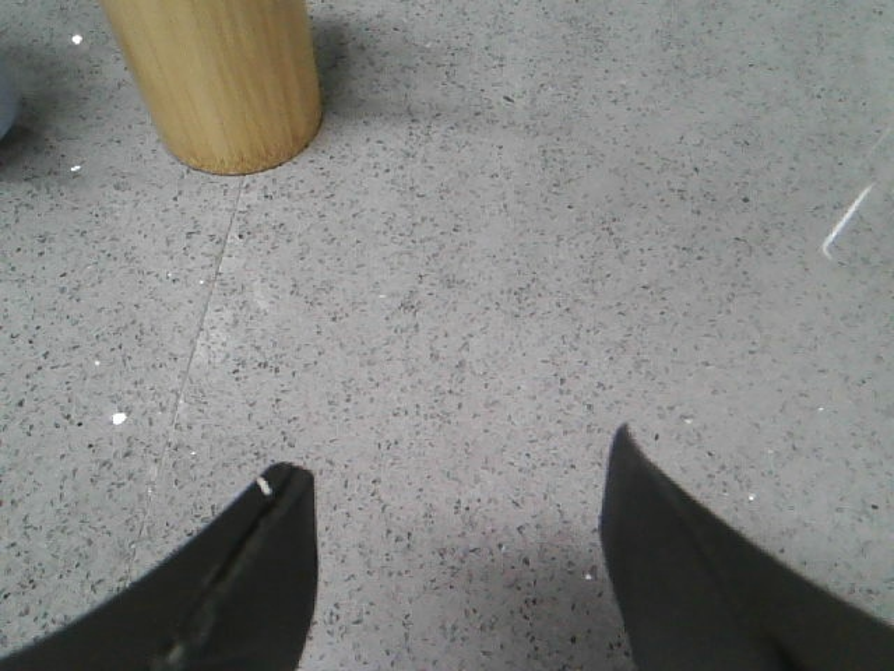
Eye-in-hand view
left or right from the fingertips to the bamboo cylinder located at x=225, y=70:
Left
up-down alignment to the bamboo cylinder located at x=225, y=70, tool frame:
Up 6.7 centimeters
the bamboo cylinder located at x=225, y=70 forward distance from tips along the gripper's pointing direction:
19.5 centimeters
